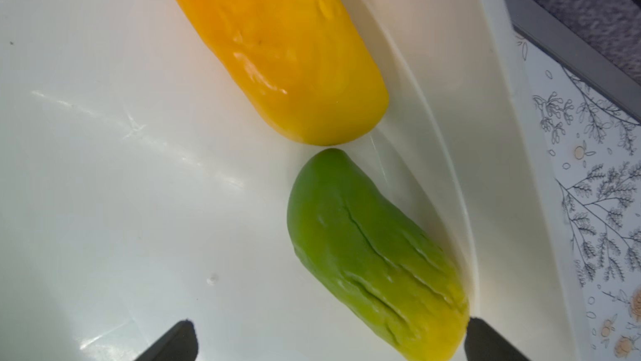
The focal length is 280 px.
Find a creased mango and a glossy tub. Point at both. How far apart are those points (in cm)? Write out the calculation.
Creased mango: pixel (373, 266), depth ≈ 12.0 cm
Glossy tub: pixel (53, 141), depth ≈ 13.0 cm
Difference in the image plane ≈ 15.6 cm
Depth difference = 13.0 − 12.0 = 1.0 cm
Straight-line distance = √(difference in the image plane² + depth difference²) = √(15.6² + 1.0²) = 15.6 cm
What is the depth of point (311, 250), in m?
0.123
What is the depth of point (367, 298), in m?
0.121
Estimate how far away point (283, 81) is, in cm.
10.6
